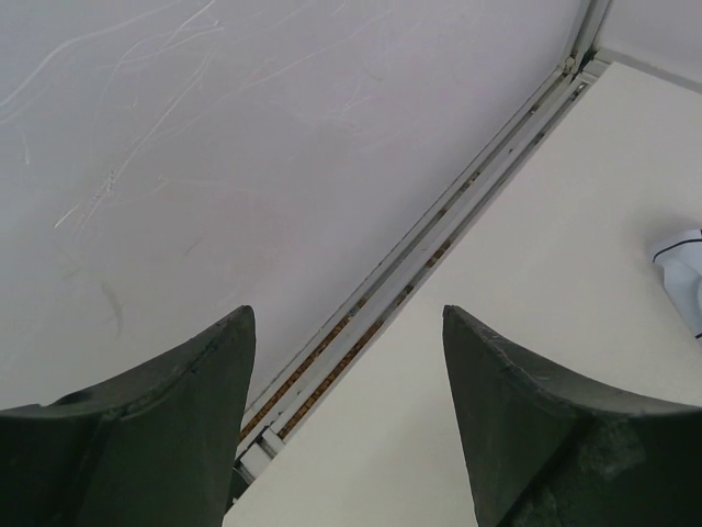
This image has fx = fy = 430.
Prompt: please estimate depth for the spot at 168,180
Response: 22.0 centimetres

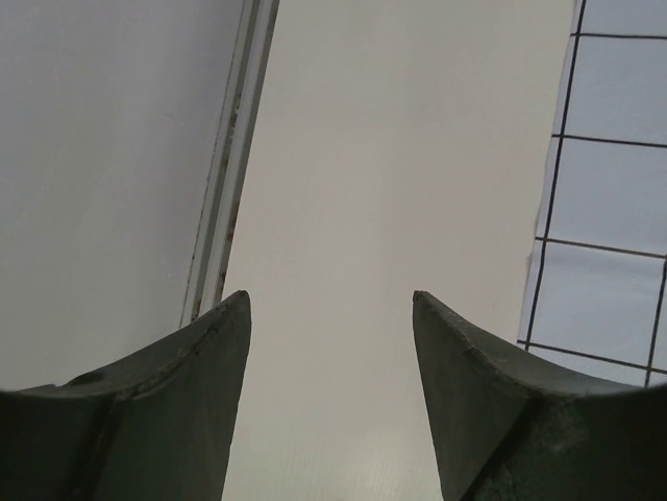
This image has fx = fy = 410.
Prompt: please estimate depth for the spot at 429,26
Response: 34.5 centimetres

